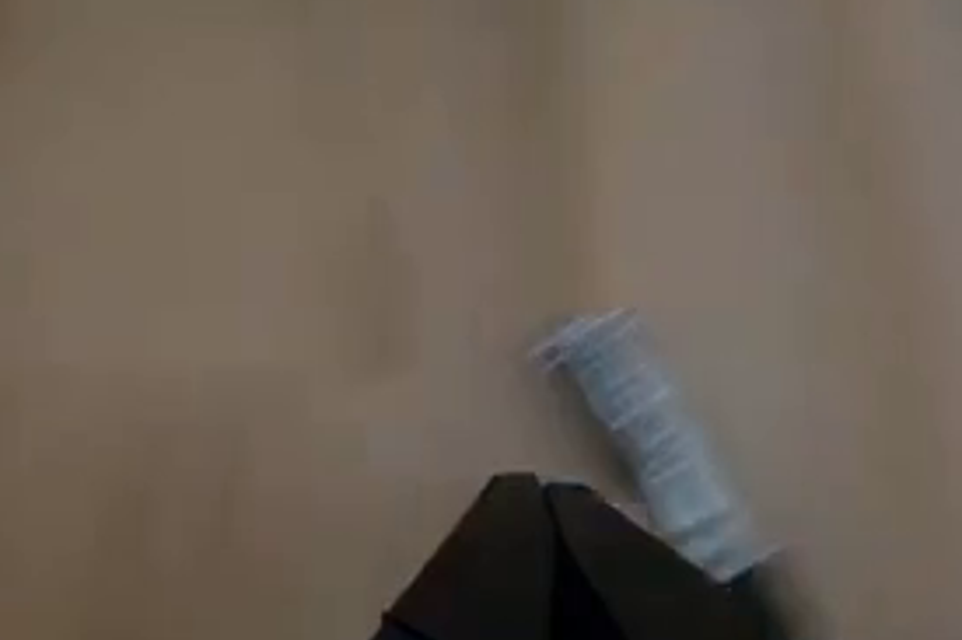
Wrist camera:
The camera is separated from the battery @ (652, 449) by 11.9 cm.
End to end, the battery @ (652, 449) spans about 3.2 cm.
